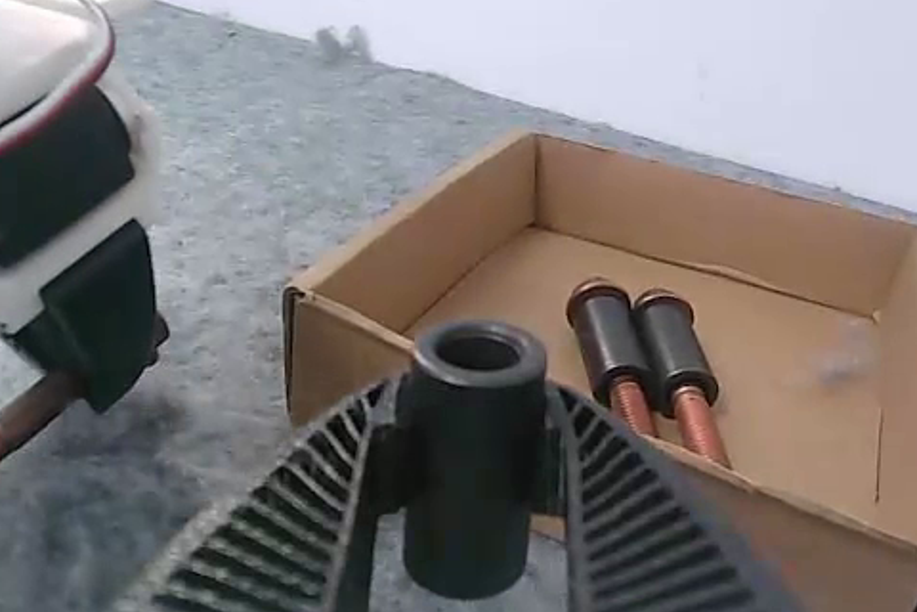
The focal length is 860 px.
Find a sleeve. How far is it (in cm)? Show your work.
Position in the image: (472, 454)
Endpoints: (477, 320), (477, 597)
Size in the image = 597 - 320 = 277 px
Real size ≈ 3.9 cm
Depth = focal length × real size / size in the image = 860 × 3.9 / 277 = 12.1 cm
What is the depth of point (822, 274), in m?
0.306
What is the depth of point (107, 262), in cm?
18.2
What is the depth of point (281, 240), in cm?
31.9
